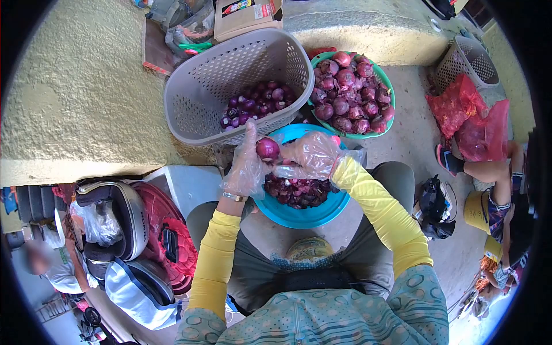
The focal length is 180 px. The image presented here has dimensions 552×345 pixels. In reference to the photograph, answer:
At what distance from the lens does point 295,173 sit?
33.5cm

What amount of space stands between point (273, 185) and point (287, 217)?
153 mm

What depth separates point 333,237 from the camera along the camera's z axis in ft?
2.554

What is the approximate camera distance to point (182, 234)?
453 mm

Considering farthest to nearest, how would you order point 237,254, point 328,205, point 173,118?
1. point 328,205
2. point 173,118
3. point 237,254

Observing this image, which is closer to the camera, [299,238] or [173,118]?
[173,118]

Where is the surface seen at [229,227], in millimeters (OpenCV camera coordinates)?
(-78, 105, 327)

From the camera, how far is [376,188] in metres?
0.284

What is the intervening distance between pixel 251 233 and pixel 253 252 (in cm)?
46.6

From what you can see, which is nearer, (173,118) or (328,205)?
(173,118)

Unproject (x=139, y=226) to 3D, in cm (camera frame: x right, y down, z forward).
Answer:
(-33.9, 13.9, 35.8)

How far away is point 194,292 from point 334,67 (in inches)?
27.24

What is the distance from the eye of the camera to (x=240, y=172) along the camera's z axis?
31.2 centimetres

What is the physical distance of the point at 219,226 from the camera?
32.5 cm

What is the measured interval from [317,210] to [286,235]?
0.738ft

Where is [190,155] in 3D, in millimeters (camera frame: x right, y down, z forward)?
(-311, -69, 654)

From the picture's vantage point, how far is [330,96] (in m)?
0.495

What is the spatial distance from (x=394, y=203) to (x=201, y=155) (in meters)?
0.724

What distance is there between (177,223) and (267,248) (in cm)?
52.2

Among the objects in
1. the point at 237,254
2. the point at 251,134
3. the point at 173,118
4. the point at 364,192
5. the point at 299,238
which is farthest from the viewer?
the point at 299,238

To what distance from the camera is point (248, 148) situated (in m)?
0.332

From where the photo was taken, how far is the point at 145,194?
0.492 m
